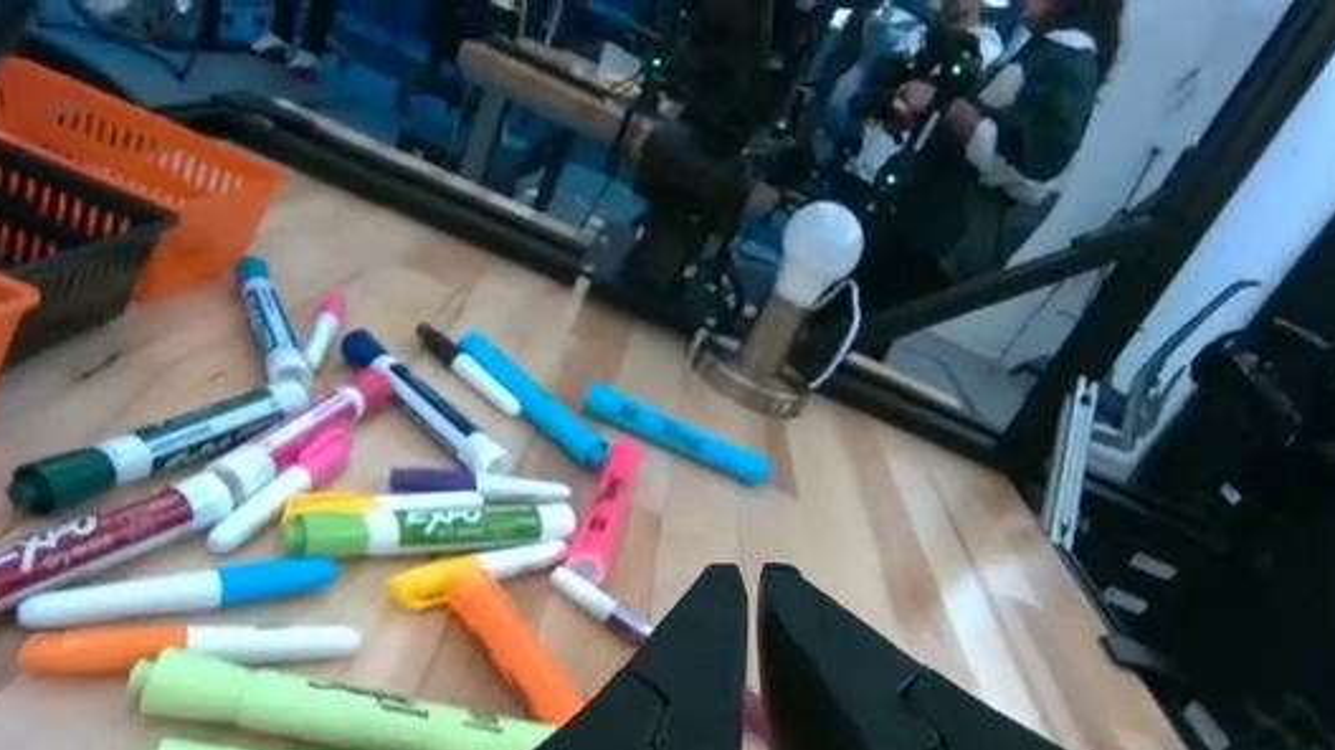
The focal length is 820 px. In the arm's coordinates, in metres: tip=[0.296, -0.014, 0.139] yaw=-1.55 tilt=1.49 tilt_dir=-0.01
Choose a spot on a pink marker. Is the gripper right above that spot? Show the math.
Pink marker: at (591, 553)
Spot straight below the gripper: below the picture
Gap right in the picture: about -0.002 m
Gap up in the picture: about 0.211 m
Picture right, in the arm's axes = (cos(yaw), sin(yaw)) = (cos(-1.55), sin(-1.55)) = (0.021, -1.000)
Picture up, in the arm's axes = (-sin(yaw), cos(yaw)) = (1.000, 0.021)
Move = gap right * picture right + gap up * picture up = -0.002 * (0.021, -1.000) + 0.211 * (1.000, 0.021) = (0.211, 0.006) m
Goal = tip + move = (0.296, -0.014) + (0.211, 0.006) = (0.507, -0.008) m
Distance to move = sqrt(0.211^2 + 0.006^2) = 0.211 m
Lined up (within 0.02 m)? 0.211 >= 0.02, so no
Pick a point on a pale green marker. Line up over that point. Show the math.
Pale green marker: at (378, 533)
Spot straight below the gripper: below the picture
Gap right in the picture: about -0.082 m
Gap up in the picture: about 0.177 m
Picture right, in the arm's axes = (cos(yaw), sin(yaw)) = (cos(-1.55), sin(-1.55)) = (0.021, -1.000)
Picture up, in the arm's axes = (-sin(yaw), cos(yaw)) = (1.000, 0.021)
Move = gap right * picture right + gap up * picture up = -0.082 * (0.021, -1.000) + 0.177 * (1.000, 0.021) = (0.175, 0.086) m
Goal = tip + move = (0.296, -0.014) + (0.175, 0.086) = (0.471, 0.072) m
Distance to move = sqrt(0.175^2 + 0.086^2) = 0.195 m
Already lined up (within 0.02 m)? 0.195 >= 0.02, so no
